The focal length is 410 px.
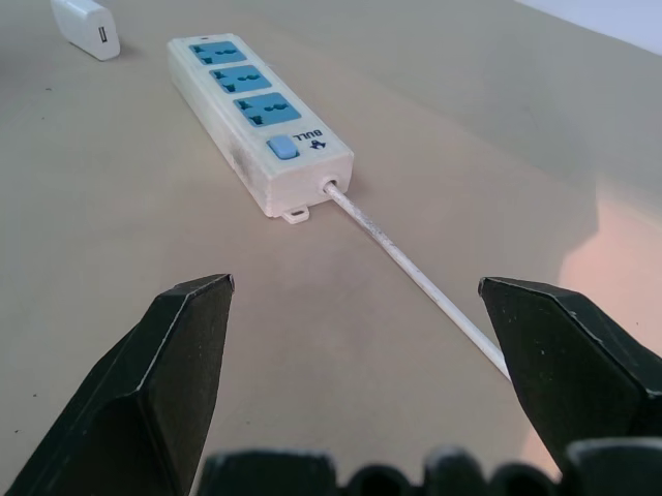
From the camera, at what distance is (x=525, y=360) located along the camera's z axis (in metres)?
0.083

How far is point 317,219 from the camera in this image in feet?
0.844

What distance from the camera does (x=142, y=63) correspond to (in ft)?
1.147

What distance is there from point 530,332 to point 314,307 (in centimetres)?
13.9

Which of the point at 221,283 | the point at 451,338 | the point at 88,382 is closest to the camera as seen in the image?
the point at 88,382

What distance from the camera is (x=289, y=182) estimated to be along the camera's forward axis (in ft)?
0.735

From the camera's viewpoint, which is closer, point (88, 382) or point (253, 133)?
point (88, 382)

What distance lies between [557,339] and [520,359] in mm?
14

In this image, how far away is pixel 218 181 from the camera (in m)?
0.270

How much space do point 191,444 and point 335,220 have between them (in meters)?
0.197

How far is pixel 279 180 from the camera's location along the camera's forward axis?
0.219 m

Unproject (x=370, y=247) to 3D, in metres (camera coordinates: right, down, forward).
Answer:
(0.027, 0.000, 0.246)

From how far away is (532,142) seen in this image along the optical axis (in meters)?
0.360

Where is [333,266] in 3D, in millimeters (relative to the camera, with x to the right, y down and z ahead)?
(5, 11, 234)

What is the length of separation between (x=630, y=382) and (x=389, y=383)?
5.35 inches

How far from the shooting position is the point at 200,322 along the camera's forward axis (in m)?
0.079

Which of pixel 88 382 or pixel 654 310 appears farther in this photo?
pixel 654 310

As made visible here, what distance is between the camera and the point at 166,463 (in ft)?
0.208

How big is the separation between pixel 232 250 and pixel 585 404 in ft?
0.633

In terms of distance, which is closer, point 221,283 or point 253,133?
point 221,283

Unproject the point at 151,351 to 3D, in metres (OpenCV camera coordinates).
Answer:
(-0.027, 0.016, 0.063)

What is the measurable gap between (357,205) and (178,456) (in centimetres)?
21.4

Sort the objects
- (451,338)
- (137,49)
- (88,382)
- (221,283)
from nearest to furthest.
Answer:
(88,382)
(221,283)
(451,338)
(137,49)
